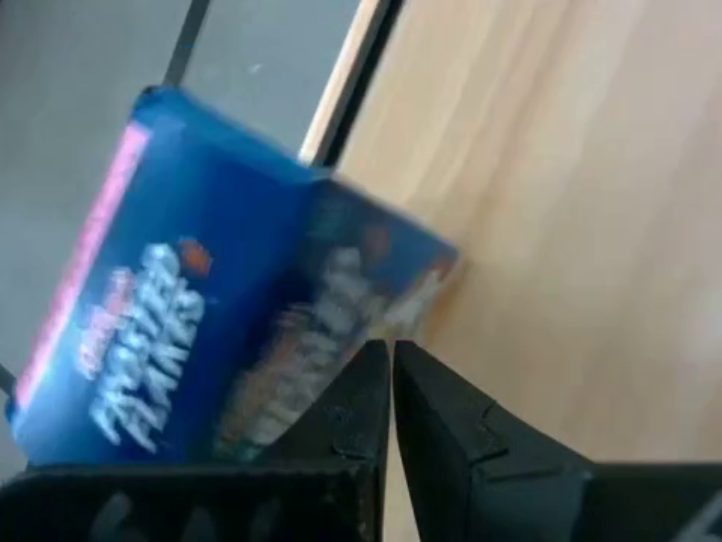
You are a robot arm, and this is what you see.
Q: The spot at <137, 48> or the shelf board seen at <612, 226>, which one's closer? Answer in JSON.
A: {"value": "shelf board seen at <612, 226>"}
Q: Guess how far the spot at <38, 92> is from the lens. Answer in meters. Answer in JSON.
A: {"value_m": 1.613}
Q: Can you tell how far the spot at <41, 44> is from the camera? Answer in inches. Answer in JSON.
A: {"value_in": 64.1}
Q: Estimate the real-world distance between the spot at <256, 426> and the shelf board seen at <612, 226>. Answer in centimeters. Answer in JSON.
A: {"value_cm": 13.5}
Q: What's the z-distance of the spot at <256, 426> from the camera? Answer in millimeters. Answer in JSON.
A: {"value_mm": 87}
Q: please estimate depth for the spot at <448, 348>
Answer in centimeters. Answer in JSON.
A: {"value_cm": 18.0}
